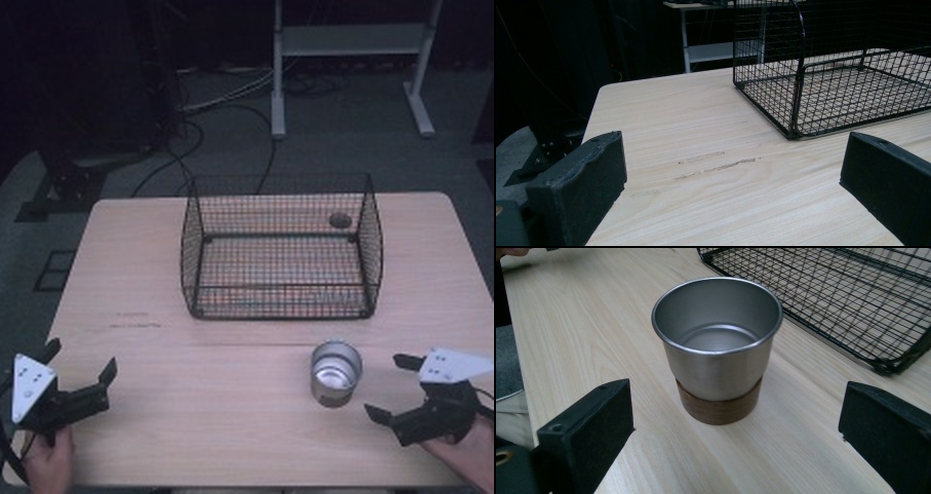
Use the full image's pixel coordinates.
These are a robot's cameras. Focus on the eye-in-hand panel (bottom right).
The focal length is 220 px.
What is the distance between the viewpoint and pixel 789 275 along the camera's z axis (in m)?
0.321

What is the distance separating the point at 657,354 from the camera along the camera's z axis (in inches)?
9.15

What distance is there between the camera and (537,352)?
241 millimetres

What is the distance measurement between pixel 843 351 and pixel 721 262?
24.3 centimetres

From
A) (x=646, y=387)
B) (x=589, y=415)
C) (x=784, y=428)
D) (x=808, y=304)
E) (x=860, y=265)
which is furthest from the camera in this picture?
(x=860, y=265)

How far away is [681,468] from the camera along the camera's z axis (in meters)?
0.157

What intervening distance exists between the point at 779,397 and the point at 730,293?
0.313 ft

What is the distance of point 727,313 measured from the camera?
17.9cm

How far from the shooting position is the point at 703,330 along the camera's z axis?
0.611 ft

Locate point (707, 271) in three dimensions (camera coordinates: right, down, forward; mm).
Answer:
(-8, -156, 348)

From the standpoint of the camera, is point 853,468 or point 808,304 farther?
point 808,304

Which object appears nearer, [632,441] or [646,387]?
[632,441]

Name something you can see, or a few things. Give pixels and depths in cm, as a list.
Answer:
- metal cup (716, 344): 18.1 cm

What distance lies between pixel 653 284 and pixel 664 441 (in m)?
0.245

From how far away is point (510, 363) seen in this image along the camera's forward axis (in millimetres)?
1153

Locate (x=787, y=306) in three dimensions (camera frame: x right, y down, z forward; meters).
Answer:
(0.092, -0.079, 0.275)

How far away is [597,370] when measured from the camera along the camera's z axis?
22.1cm
